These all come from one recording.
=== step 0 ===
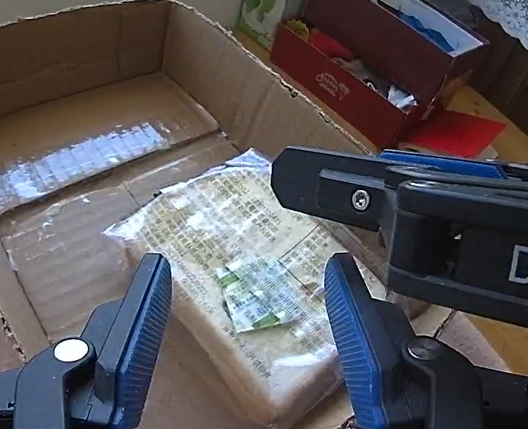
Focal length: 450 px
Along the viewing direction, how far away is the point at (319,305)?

17.4 centimetres, roughly.

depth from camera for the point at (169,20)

I'd say 28.0 centimetres.

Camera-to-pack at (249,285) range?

It's about 17.9 centimetres away.

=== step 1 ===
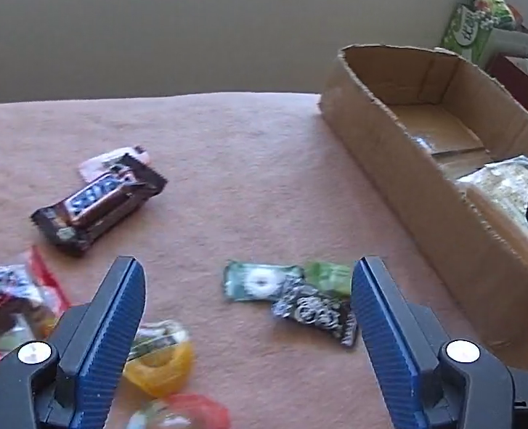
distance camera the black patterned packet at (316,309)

Close to 23.8 centimetres.

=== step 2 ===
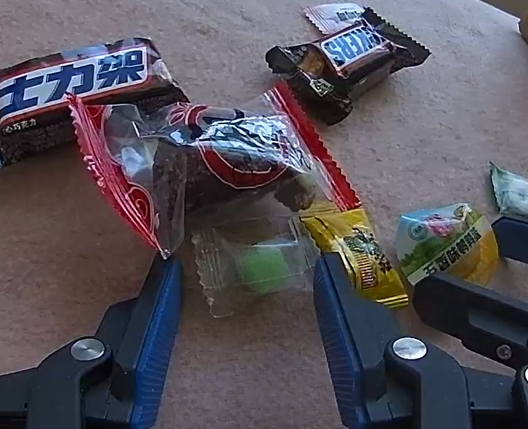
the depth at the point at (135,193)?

It's 10.9 centimetres away.

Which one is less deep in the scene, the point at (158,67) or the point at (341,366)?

The point at (341,366), by the look of it.

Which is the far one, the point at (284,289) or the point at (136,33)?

The point at (136,33) is more distant.

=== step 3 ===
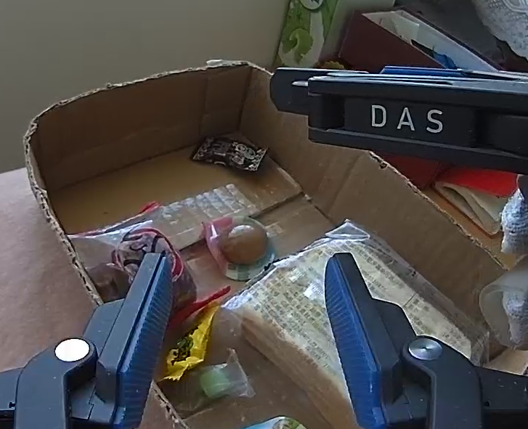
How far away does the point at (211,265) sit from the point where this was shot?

About 25.2 centimetres from the camera.

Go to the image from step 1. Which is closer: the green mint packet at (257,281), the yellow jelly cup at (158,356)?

The yellow jelly cup is in front.

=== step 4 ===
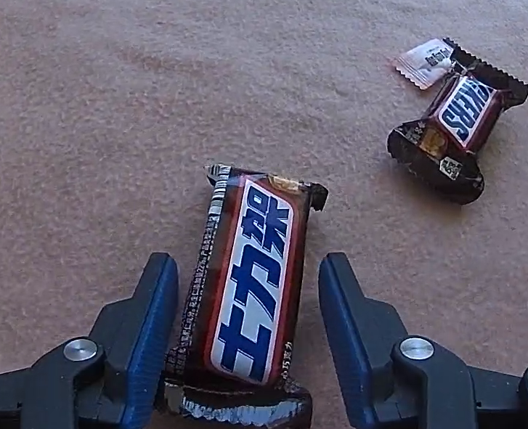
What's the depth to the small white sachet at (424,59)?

19.1 centimetres from the camera.

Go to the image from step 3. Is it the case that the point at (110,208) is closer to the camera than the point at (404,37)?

yes

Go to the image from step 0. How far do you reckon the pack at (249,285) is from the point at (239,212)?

They're about 3.5 centimetres apart.

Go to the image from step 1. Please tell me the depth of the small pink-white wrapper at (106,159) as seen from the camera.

Maybe 28.7 centimetres.

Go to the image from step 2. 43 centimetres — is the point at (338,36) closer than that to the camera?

yes

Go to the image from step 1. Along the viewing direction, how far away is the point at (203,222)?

Looks like 27.8 centimetres.

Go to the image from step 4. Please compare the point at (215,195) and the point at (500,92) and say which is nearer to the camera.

The point at (215,195) is the nearer one.

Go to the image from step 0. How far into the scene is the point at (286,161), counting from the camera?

That's 12.9 centimetres.

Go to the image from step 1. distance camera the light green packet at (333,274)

It's 26.4 centimetres away.

